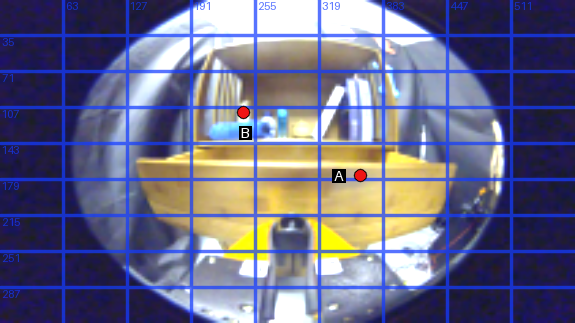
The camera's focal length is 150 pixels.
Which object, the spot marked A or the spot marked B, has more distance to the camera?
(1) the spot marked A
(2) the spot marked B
2
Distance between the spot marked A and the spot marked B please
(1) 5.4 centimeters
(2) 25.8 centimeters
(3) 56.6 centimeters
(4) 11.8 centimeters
3
